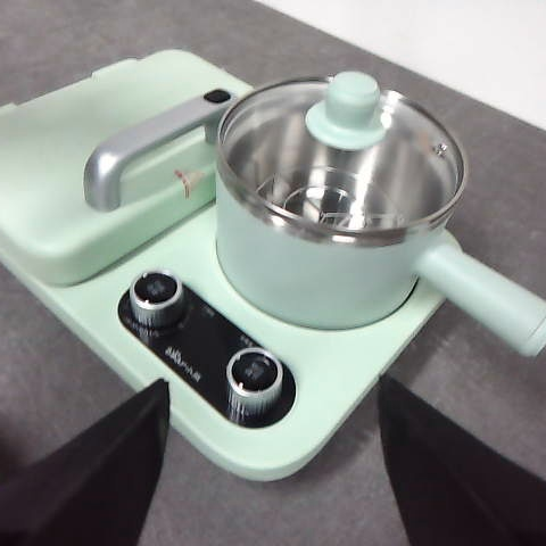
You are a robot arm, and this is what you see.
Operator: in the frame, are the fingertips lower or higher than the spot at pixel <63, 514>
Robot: higher
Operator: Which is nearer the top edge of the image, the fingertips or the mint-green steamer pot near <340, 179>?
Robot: the mint-green steamer pot near <340, 179>
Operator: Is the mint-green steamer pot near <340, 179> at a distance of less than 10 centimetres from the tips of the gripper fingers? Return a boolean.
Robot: false
